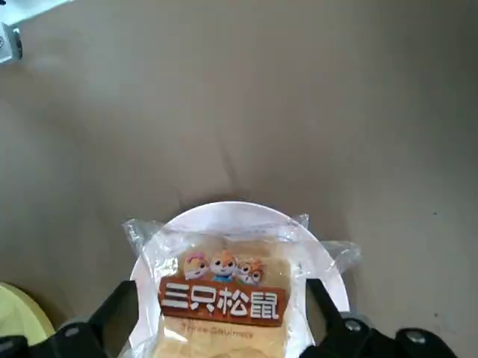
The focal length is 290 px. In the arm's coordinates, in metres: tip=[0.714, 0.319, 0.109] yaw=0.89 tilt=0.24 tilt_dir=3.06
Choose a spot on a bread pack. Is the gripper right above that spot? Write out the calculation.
Bread pack: pixel (223, 298)
Going straight down, the gripper lands at: (228, 275)
Offset right in the picture: about -0.002 m
Offset up in the picture: about -0.010 m
Picture right, in the arm's axes = (cos(yaw), sin(yaw)) = (cos(0.89), sin(0.89)) = (0.629, 0.777)
Picture up, in the arm's axes = (-sin(yaw), cos(yaw)) = (-0.777, 0.629)
Move = offset right * picture right + offset up * picture up = -0.002 * (0.629, 0.777) + (-0.010) * (-0.777, 0.629) = (0.007, -0.008) m
New position = tip + move = (0.714, 0.319) + (0.007, -0.008) = (0.721, 0.311) m
Distance to move = sqrt(0.007^2 + (-0.008)^2) = 0.011 m
Lined up (within 0.02 m)? 0.011 < 0.02, so yes
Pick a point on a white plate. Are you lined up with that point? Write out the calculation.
White plate: pixel (223, 212)
Going straight down, the gripper lands at: (228, 275)
Offset right in the picture: about -0.018 m
Offset up in the picture: about 0.035 m
Picture right, in the arm's axes = (cos(yaw), sin(yaw)) = (cos(0.89), sin(0.89)) = (0.629, 0.777)
Picture up, in the arm's axes = (-sin(yaw), cos(yaw)) = (-0.777, 0.629)
Move = offset right * picture right + offset up * picture up = -0.018 * (0.629, 0.777) + 0.035 * (-0.777, 0.629) = (-0.039, 0.008) m
New position = tip + move = (0.714, 0.319) + (-0.039, 0.008) = (0.675, 0.327) m
Distance to move = sqrt((-0.039)^2 + 0.008^2) = 0.040 m
Lined up (within 0.02 m)? 0.040 >= 0.02, so no
